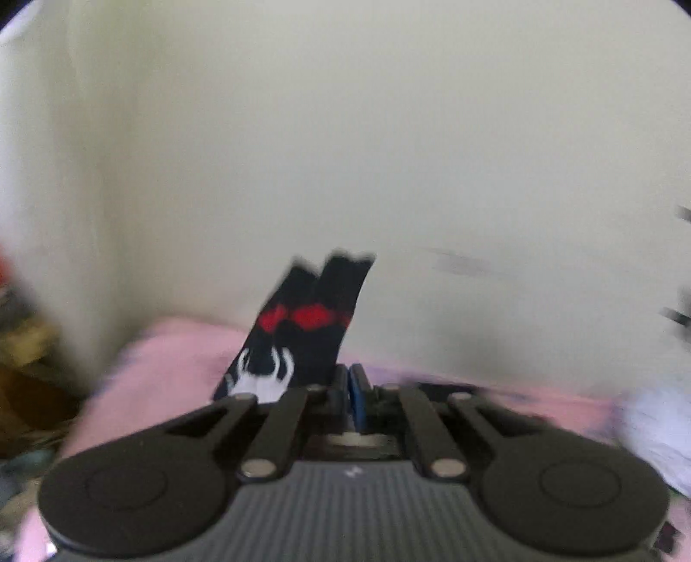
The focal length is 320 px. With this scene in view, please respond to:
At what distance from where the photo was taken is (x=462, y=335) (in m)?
0.439

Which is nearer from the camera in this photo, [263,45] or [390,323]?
[263,45]

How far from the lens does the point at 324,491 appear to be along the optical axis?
0.173ft

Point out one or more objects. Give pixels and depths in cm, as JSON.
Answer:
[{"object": "pink sheet", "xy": [173, 355], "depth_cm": 43.2}, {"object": "cream wall", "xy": [346, 151], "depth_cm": 31.4}]

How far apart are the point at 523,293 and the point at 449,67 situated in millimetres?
290

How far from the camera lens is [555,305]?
1.252ft

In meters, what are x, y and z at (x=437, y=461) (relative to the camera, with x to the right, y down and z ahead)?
(0.018, 0.034, 0.059)

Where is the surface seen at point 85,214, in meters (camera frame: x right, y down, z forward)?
(-0.416, -0.129, 0.359)

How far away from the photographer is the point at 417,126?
0.288 m

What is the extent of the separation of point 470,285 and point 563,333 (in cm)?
18.3

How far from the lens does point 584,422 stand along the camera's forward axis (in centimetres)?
45.9

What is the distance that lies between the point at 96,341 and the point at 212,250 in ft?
1.004

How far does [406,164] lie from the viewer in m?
0.313

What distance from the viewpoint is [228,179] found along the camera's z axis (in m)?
0.345

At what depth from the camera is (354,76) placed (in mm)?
264

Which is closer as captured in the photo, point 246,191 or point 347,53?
point 347,53

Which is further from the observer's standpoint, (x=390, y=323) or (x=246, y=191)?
(x=390, y=323)

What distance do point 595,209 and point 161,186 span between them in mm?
553
